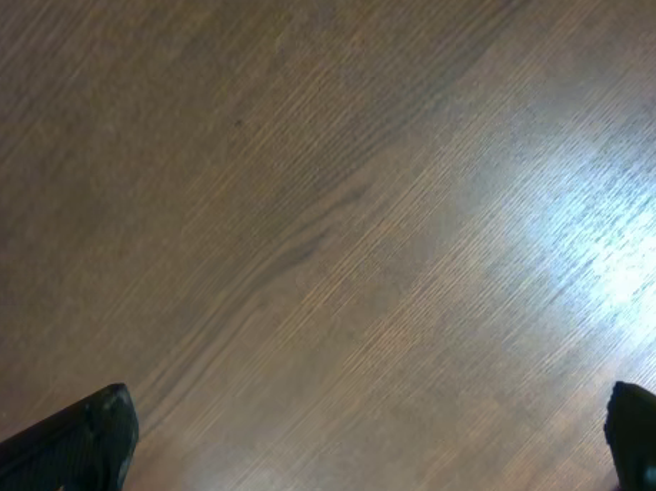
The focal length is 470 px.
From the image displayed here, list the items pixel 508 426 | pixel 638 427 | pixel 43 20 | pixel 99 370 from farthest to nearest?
pixel 508 426, pixel 99 370, pixel 43 20, pixel 638 427

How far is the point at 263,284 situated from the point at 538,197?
0.189 meters

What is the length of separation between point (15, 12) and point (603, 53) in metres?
0.347

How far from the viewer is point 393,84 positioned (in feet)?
0.916

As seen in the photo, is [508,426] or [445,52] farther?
[508,426]

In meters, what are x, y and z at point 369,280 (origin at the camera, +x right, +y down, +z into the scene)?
(0.028, 0.023, 0.305)

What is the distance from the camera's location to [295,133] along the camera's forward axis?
0.931ft

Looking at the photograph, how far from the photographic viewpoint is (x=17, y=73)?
0.272 m

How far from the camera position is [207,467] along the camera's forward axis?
1.084 ft

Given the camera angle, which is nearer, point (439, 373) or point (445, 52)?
point (445, 52)

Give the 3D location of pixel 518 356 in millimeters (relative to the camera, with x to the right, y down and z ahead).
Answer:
(136, 79, 322)

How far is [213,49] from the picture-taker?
0.272 m

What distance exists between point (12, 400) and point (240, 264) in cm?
17.4

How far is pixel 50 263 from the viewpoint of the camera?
0.296m

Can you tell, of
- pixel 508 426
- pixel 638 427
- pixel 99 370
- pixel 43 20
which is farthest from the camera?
pixel 508 426

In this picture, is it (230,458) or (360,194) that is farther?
(230,458)

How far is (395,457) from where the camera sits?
0.335m

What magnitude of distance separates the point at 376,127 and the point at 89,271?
199 millimetres

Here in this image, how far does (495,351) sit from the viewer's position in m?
0.320

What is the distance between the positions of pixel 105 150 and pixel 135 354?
5.14 inches

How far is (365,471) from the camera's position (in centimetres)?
33.7

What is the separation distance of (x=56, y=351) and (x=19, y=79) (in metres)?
0.166

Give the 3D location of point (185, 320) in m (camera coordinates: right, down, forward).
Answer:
(-0.091, 0.048, 0.307)
